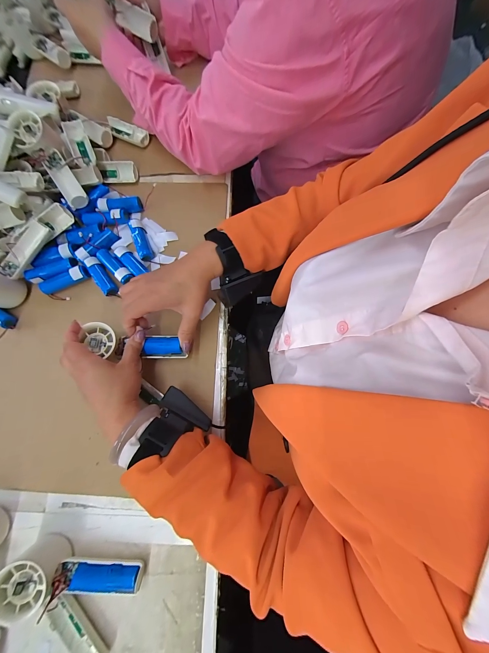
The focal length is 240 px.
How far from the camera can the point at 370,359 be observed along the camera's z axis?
180 millimetres

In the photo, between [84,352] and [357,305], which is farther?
[84,352]

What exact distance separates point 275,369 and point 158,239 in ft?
0.948

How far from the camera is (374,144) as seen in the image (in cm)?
35.4

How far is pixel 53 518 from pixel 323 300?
0.446 metres

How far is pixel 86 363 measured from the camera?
28.3 cm

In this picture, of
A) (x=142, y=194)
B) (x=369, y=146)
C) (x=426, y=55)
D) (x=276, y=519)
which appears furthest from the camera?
(x=142, y=194)

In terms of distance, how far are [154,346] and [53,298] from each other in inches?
8.13

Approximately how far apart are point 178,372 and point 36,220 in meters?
0.330

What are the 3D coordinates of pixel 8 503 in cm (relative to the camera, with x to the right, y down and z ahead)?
(-32.4, 24.3, 32.5)

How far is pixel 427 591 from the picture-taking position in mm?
120

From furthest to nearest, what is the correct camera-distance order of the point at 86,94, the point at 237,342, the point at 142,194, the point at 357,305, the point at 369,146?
the point at 237,342 > the point at 86,94 > the point at 142,194 > the point at 369,146 > the point at 357,305

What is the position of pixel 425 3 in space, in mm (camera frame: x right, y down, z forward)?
(179, -320, 235)

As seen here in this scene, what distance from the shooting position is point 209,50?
484 mm

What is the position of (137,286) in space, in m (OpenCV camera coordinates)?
(-0.141, -0.053, 0.313)

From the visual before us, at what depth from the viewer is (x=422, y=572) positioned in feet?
0.403

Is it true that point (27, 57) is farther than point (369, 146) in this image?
Yes

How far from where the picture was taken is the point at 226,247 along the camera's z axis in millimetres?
308

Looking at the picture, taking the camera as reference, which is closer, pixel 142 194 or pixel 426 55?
pixel 426 55

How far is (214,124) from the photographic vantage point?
323 millimetres

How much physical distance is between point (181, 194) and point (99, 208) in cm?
14.2

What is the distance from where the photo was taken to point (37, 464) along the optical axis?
0.343 meters

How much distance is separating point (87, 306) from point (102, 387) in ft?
0.608
